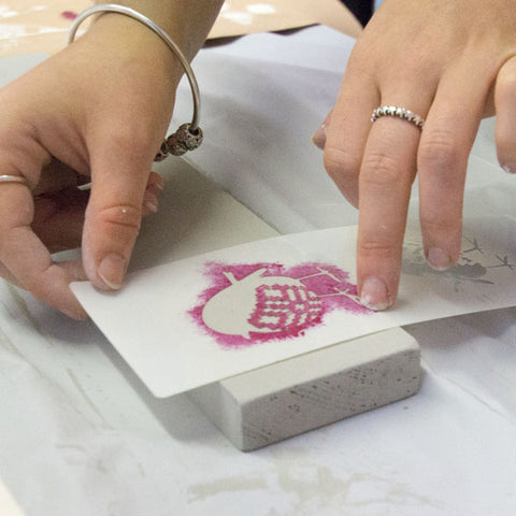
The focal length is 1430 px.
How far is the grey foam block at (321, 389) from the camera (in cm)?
50.5
